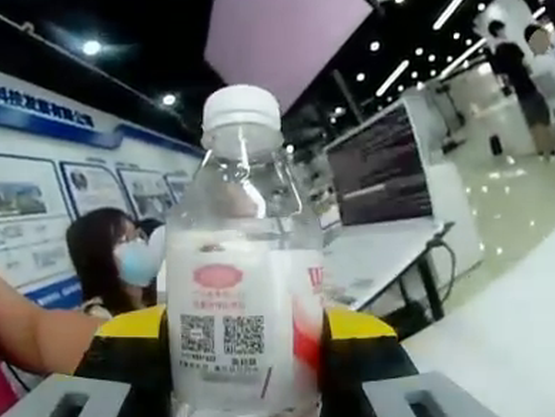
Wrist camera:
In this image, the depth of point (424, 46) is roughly 182.3 in.
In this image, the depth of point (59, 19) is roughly 57.7 in.
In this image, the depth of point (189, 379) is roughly 3.2 in.
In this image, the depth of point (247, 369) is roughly 3.1 in.
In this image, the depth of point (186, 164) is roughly 169.8 in.
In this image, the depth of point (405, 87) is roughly 190.6 in.
